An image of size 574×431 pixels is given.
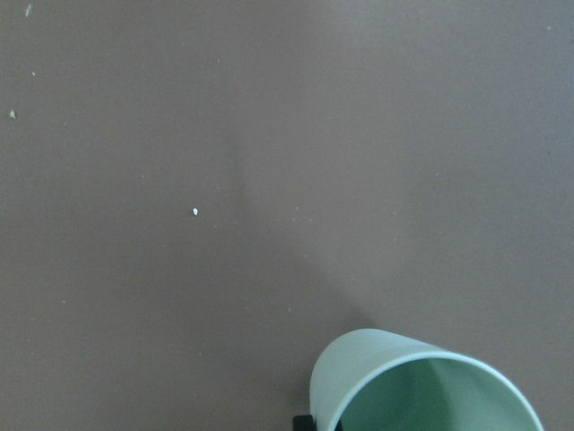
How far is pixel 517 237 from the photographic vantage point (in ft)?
0.760

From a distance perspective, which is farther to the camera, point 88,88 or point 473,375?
point 88,88

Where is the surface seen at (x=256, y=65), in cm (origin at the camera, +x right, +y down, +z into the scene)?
(-1.7, -8.6, 23.6)

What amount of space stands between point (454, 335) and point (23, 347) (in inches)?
9.07

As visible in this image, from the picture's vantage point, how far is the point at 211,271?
0.226 metres

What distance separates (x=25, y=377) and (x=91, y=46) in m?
0.184

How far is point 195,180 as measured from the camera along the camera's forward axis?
0.753 feet

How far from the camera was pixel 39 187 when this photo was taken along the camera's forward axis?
22.7cm

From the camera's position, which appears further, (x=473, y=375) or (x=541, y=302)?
(x=541, y=302)

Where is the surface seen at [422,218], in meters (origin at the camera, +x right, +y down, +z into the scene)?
(0.075, 0.000, 0.231)

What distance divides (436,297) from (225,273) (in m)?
0.115

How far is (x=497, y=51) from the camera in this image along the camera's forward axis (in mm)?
240

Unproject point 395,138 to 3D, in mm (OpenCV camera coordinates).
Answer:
(60, -44, 234)

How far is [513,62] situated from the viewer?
240 mm

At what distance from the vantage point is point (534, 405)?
0.224 meters

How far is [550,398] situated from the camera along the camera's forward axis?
225 mm

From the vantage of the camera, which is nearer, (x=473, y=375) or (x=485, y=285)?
(x=473, y=375)

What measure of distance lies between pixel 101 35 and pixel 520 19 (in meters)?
0.241

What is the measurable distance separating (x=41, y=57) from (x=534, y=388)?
0.328 meters

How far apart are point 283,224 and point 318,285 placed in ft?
0.125

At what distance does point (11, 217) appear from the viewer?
226mm
